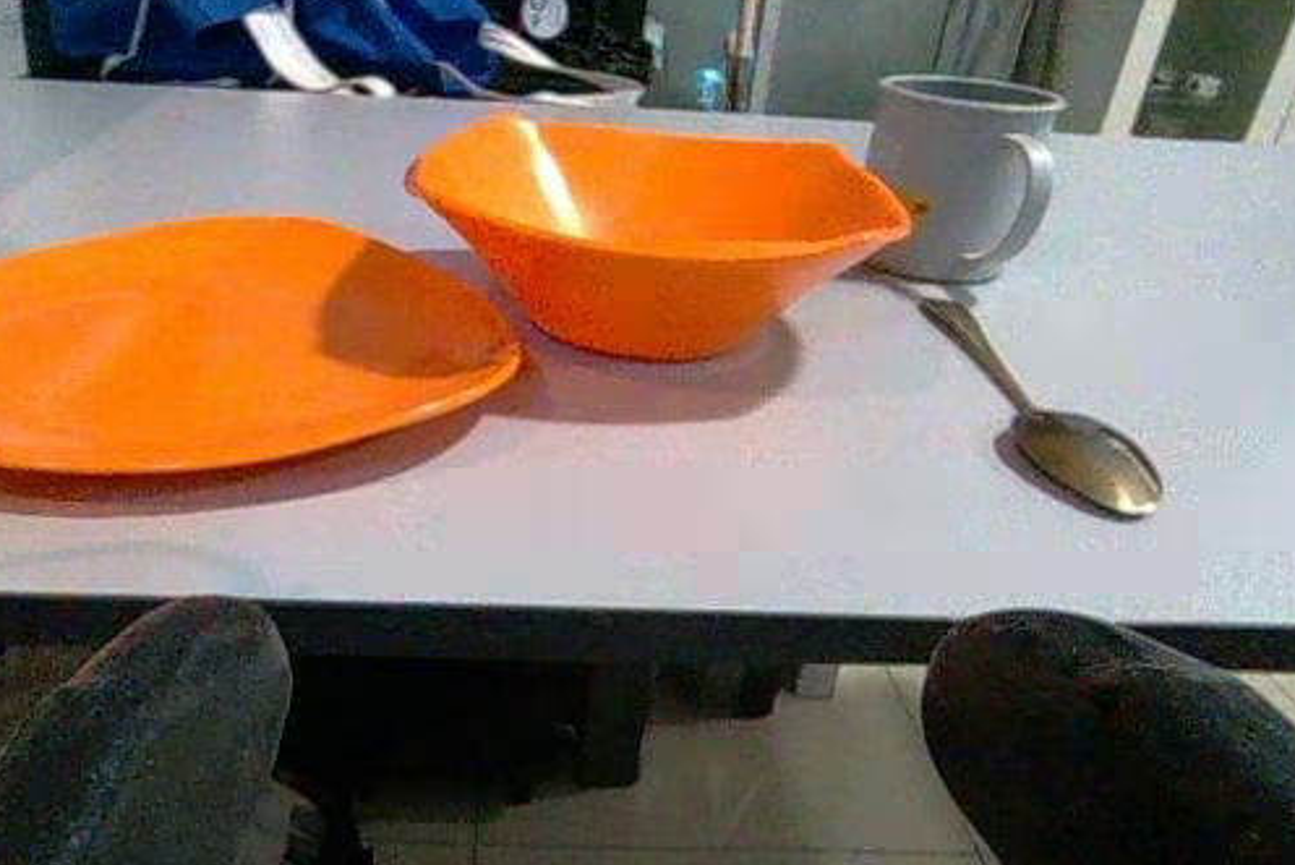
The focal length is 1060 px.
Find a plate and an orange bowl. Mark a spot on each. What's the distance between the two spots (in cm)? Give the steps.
Plate: at (202, 343), depth: about 36.5 cm
Orange bowl: at (544, 199), depth: about 44.5 cm
Difference in the image plane: about 14.2 cm
Depth difference = 44.5 - 36.5 = 8.0 cm
Distance = sqrt(difference in the image plane^2 + depth difference^2) = sqrt(14.2^2 + 8.0^2) = 16.3 cm
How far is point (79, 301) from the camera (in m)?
0.388
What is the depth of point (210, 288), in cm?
40.5
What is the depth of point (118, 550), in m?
0.256
